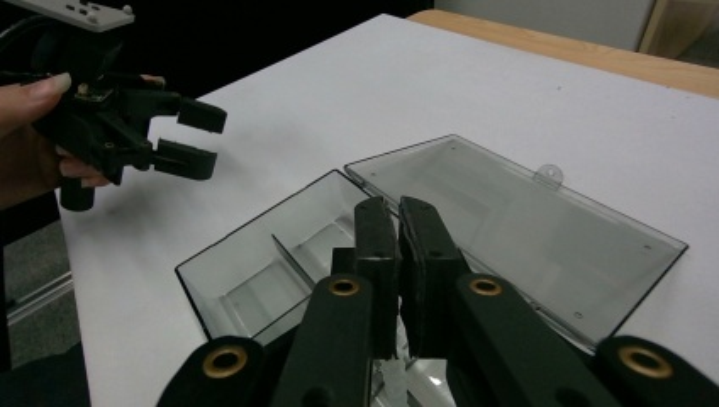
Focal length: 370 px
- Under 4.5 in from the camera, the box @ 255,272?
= nope
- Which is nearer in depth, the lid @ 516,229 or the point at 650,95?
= lid @ 516,229
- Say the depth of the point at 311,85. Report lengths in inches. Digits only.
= 17.9
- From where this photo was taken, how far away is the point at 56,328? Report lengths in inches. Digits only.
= 41.7
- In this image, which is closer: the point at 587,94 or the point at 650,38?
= point at 587,94
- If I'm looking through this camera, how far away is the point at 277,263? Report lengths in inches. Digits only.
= 10.4
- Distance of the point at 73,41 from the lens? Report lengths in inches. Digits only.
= 9.4
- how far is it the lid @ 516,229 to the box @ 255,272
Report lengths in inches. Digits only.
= 7.2
